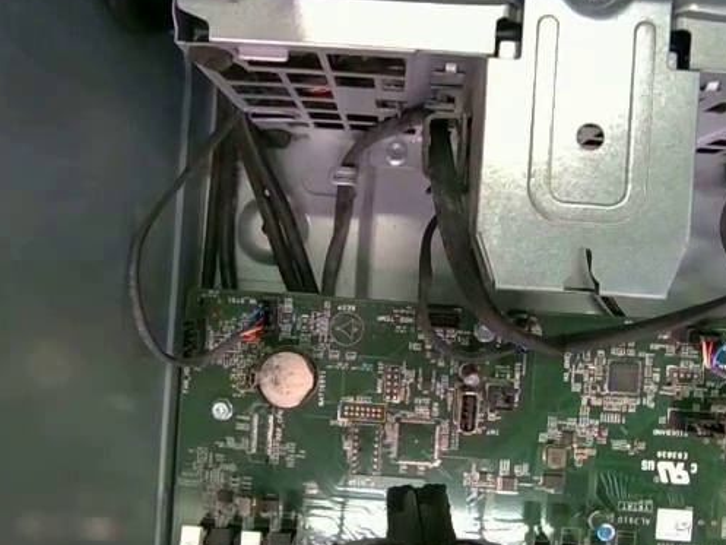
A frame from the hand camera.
please estimate depth for pixel <176, 275>
Options: 11 centimeters | 40 centimeters | 21 centimeters
21 centimeters
Compare the depth of pixel <222, 304> and the metal drive cage near <582, 129>. Which is farther?
Options: the metal drive cage near <582, 129> | pixel <222, 304>
pixel <222, 304>
what is distance of the coin battery near <284, 376> to the camera
Options: 21 centimeters | 11 centimeters
21 centimeters
What depth does the camera see pixel <636, 336> at?
Options: 12 centimeters | 20 centimeters
20 centimeters
Tell me how far it is between the metal drive cage near <582, 129> and the coin battery near <284, 376>.
Options: 13 centimeters | 7 centimeters
13 centimeters
Estimate how far from the lens pixel <234, 450> is.
Options: 12 centimeters | 22 centimeters
22 centimeters
